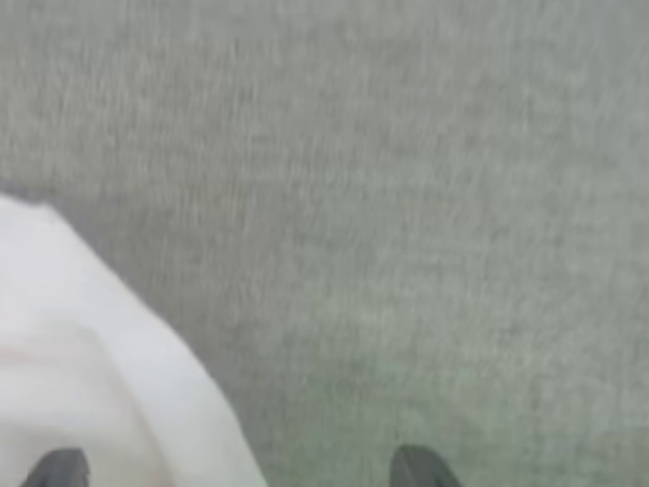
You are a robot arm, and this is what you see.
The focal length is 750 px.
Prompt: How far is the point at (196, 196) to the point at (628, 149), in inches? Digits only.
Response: 4.3

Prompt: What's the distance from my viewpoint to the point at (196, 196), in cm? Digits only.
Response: 18.0

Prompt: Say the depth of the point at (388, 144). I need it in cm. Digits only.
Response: 19.3

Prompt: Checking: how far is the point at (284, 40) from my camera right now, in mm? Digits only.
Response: 201

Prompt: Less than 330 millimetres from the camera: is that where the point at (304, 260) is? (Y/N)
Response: Y

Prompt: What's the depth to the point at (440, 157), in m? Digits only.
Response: 0.194

